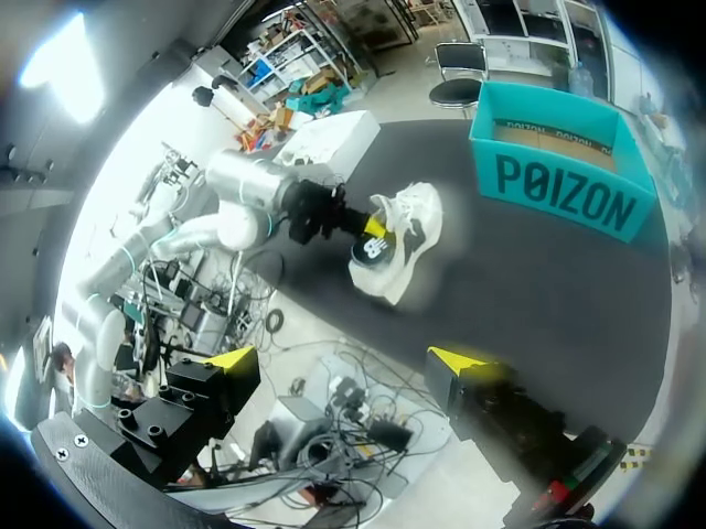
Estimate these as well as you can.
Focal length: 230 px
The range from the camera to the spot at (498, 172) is 35.0 cm.
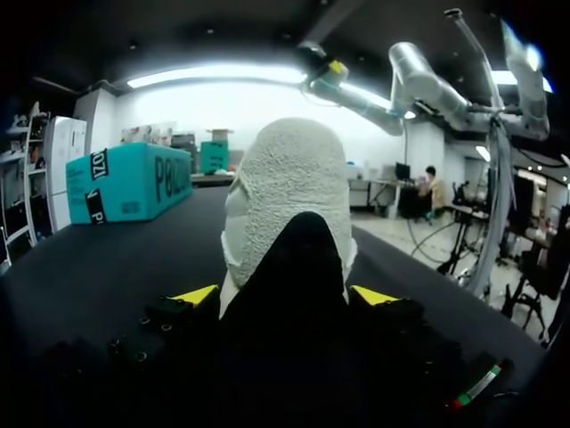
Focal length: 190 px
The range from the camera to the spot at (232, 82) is 260.1 cm.
